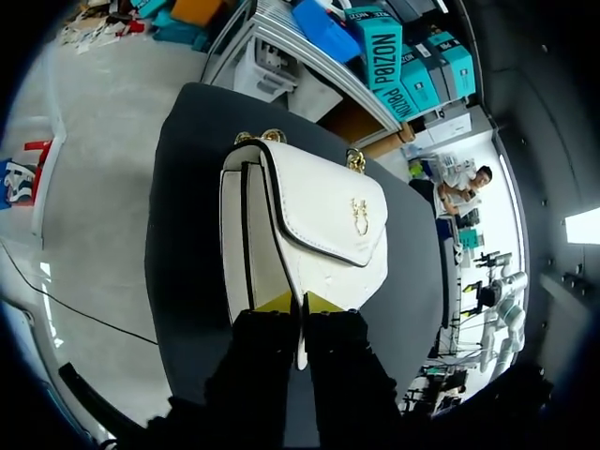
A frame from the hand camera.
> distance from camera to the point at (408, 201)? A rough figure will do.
574 mm
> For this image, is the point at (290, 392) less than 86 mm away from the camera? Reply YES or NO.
NO
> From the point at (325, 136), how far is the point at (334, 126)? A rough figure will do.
1226 mm
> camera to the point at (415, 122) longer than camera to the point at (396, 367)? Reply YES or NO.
YES
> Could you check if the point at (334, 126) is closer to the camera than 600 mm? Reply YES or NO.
NO
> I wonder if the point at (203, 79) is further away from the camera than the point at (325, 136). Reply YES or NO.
YES
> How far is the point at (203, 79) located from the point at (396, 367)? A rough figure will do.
1564 mm
